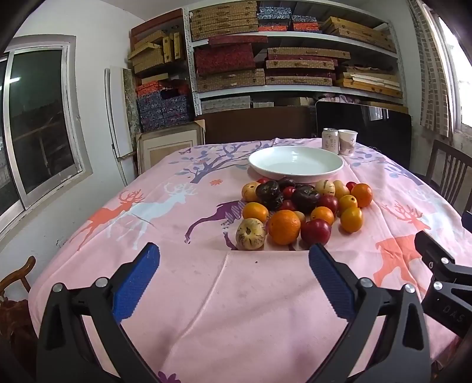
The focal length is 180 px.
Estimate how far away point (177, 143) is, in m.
1.385
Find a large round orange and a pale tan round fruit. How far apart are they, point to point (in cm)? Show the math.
Large round orange: pixel (284, 225), depth: about 21.9 cm
Pale tan round fruit: pixel (251, 233), depth: about 22.3 cm
Difference in the image plane: about 4.2 cm
Depth difference = 22.3 - 21.9 = 0.4 cm
Straight-line distance = sqrt(difference in the image plane^2 + depth difference^2) = sqrt(4.2^2 + 0.4^2) = 4.2 cm
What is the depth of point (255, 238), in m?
0.219
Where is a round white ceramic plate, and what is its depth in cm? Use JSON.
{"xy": [303, 164], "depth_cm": 49.0}
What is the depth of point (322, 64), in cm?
98.2
